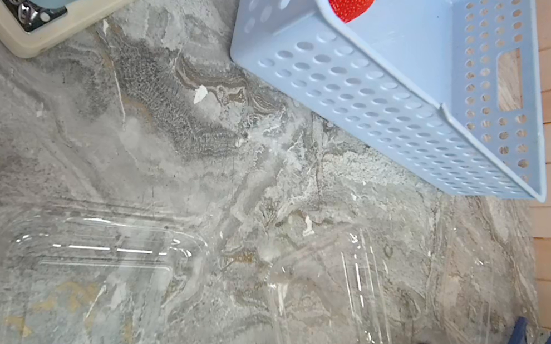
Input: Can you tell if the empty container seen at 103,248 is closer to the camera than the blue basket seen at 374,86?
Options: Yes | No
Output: Yes
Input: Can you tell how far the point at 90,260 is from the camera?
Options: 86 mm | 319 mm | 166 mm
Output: 166 mm
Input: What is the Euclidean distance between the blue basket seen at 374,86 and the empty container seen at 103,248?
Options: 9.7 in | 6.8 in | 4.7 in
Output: 6.8 in
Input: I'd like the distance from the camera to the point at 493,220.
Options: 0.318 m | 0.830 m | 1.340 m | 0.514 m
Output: 0.514 m
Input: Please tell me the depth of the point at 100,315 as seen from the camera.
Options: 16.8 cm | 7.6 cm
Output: 16.8 cm
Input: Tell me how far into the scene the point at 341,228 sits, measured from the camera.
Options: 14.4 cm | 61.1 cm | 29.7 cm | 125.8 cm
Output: 29.7 cm
